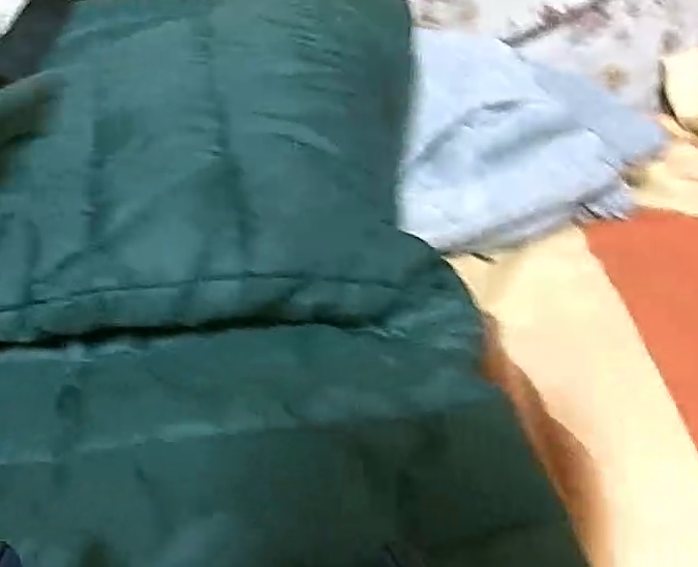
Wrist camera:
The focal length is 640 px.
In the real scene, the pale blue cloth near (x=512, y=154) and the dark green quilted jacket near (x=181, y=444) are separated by 212 millimetres, point to point.
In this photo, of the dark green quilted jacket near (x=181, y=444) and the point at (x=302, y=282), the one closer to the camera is the dark green quilted jacket near (x=181, y=444).
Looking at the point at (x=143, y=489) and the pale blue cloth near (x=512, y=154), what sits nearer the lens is the point at (x=143, y=489).
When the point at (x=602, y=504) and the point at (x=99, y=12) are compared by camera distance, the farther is the point at (x=99, y=12).
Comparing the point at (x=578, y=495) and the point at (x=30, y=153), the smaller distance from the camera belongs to the point at (x=578, y=495).
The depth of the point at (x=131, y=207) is 201 millimetres.
